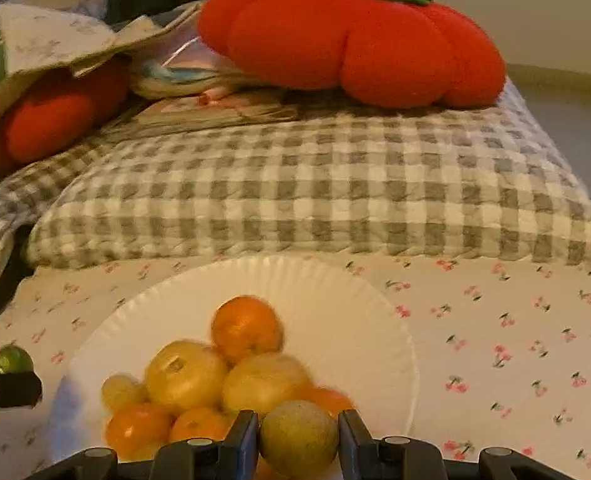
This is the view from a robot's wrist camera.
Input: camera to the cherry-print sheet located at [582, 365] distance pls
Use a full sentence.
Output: The cherry-print sheet located at [582, 365] is at a depth of 0.258m.
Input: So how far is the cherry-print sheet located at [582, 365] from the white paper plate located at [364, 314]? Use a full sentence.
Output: A straight line from the cherry-print sheet located at [582, 365] to the white paper plate located at [364, 314] would be 0.155m long.
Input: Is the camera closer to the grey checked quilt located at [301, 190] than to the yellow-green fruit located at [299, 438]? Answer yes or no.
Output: no
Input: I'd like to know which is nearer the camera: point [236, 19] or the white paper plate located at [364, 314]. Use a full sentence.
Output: In the comparison between point [236, 19] and the white paper plate located at [364, 314], the closer to the camera is the white paper plate located at [364, 314].
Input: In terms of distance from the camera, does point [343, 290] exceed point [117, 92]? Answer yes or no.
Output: no
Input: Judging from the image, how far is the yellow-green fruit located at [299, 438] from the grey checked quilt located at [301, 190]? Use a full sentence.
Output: distance from the yellow-green fruit located at [299, 438] to the grey checked quilt located at [301, 190] is roughly 0.279m
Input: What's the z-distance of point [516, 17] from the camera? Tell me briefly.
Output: The camera depth at point [516, 17] is 1.804m.
